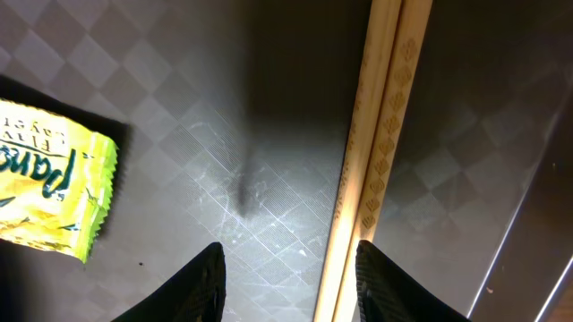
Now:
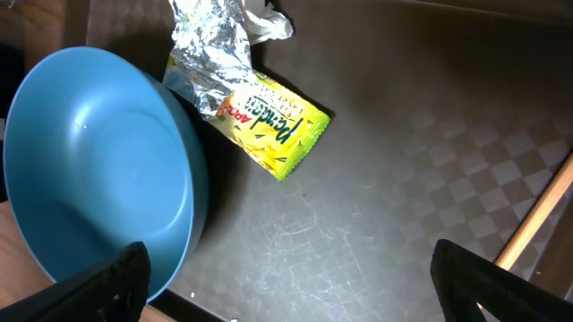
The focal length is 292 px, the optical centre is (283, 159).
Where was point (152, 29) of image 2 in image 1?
out of view
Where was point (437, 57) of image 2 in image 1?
out of view
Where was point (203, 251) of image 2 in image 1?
out of view
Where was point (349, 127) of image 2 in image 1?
[166, 147]
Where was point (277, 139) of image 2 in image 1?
[48, 194]
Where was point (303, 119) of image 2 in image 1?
[76, 151]
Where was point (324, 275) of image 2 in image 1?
out of view
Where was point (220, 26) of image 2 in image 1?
out of view
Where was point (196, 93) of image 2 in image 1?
out of view
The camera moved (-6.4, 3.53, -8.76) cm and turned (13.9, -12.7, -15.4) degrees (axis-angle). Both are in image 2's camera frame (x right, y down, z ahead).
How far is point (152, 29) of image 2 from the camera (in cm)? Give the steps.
In image 1: out of view, so can't triangulate
Depth by eye ≈ 24.4 cm
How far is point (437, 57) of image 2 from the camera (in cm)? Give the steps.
In image 1: out of view, so can't triangulate
Depth by eye ≈ 17.5 cm
